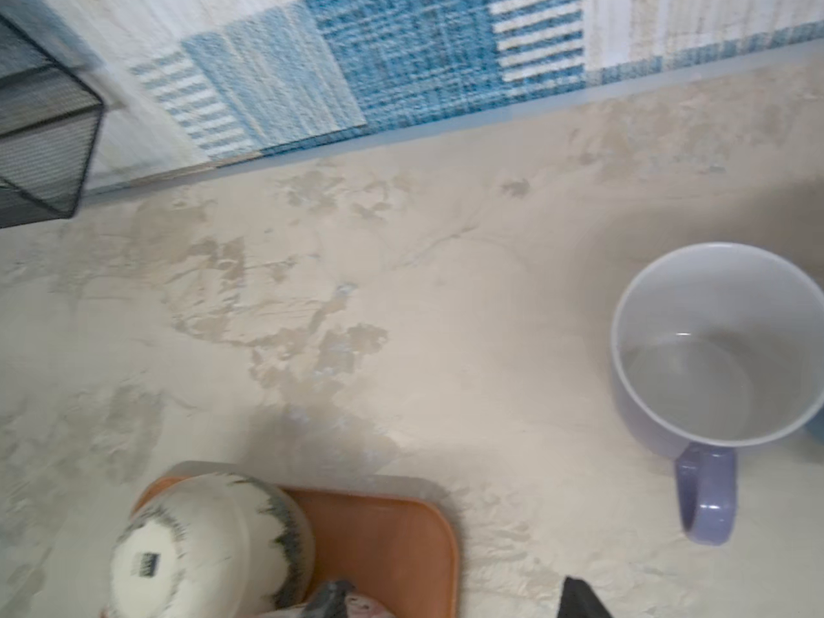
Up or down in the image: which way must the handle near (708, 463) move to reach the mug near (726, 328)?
up
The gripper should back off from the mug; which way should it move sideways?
left
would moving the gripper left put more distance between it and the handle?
yes
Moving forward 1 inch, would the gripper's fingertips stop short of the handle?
yes
